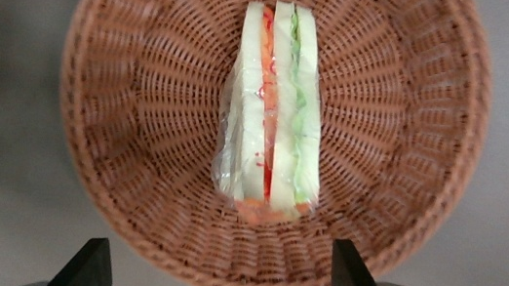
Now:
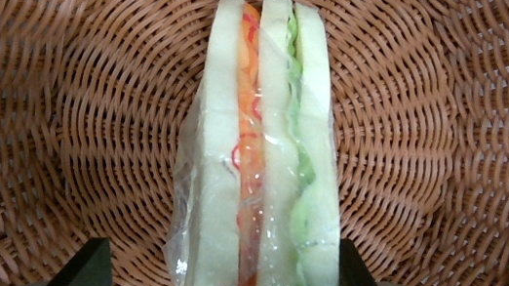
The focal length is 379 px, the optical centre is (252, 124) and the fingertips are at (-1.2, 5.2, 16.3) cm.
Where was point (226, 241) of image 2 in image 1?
[257, 132]
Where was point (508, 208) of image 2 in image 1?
[438, 140]
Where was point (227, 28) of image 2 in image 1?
[254, 21]
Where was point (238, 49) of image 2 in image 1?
[261, 33]
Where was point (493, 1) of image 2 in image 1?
[423, 4]
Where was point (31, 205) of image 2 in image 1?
[121, 141]
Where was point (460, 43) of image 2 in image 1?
[408, 32]
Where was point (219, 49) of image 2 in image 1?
[249, 34]
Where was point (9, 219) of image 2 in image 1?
[110, 147]
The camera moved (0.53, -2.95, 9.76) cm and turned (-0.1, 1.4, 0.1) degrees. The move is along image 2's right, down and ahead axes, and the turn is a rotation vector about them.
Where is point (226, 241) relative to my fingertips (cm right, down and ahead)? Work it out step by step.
In image 1: (257, 132)
Lens distortion: small
Corrected for the turn = (257, 132) rotated by (0.1, -1.4, -0.1) degrees = (248, 131)
Disparity in y = 131 - 241 = -110 px
Pixels from centre = 131 - 124 = 7 px
Depth = (focal length * move down - pixels from centre * move ahead) / disparity = (379 * (-2.95) - 7 * 9.76) / (-110) = (-1118.05 - 68.32) / (-110) = -1186.37 / (-110) = 10.8 cm
Right of the camera = (x - centre x) * depth / focal length = (226 - 252) * 10.8 / 379 = -0.7 cm
Down from the camera = (y - centre y) * depth / focal length = (241 - 124) * 10.8 / 379 = 3.3 cm
Offset = (right, down, depth) - fingertips = (-0.7, 3.3, 10.8) - (-1.2, 5.2, 16.3) = (0.5, -1.9, -5.5) cm
Would the fingertips close on that exact spot? no
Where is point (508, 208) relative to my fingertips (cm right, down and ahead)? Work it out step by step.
In image 1: (438, 140)
Lens distortion: small
Corrected for the turn = (438, 140) rotated by (0.1, -1.4, -0.1) degrees = (427, 139)
Disparity in x = 427 - 508 = -81 px
Pixels from centre = 427 - 252 = 175 px
Depth = (focal length * move right - pixels from centre * move ahead) / disparity = (379 * 0.53 - 175 * 9.76) / (-81) = (200.87 - 1708) / (-81) = -1507.13 / (-81) = 18.6 cm
Right of the camera ≈ 12.7 cm
Down from the camera ≈ 4.2 cm
Offset = (right, down, depth) - fingertips = (12.7, 4.2, 18.6) - (-1.2, 5.2, 16.3) = (13.9, -1.0, 2.3) cm
Would the fingertips close on that exact spot? no
